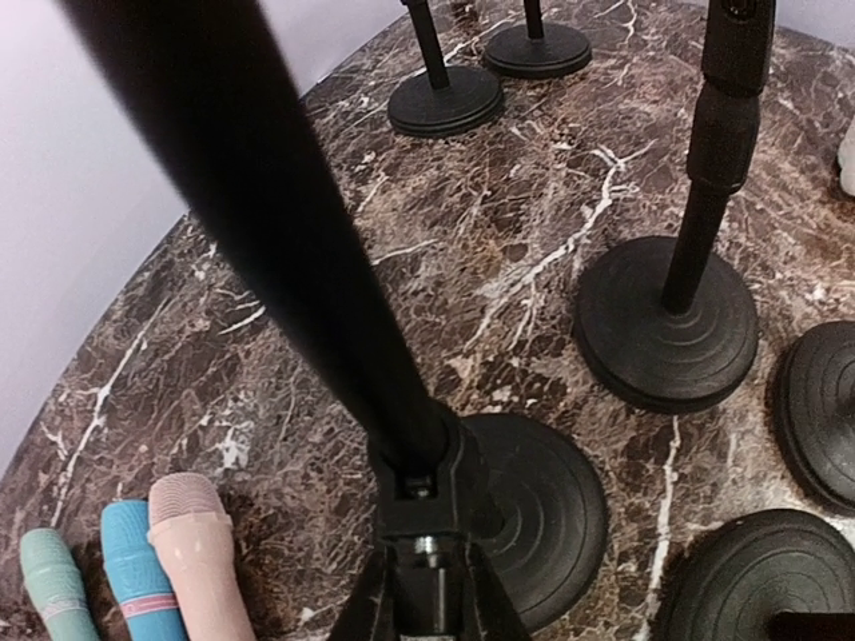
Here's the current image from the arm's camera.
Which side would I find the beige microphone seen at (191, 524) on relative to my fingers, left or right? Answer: left
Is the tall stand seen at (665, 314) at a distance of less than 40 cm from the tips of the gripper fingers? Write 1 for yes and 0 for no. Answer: 1
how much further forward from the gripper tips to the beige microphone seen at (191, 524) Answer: approx. 7.7 cm
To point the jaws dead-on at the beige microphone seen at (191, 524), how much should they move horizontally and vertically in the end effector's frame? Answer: 11.7 cm to the left, then 8.8 cm down
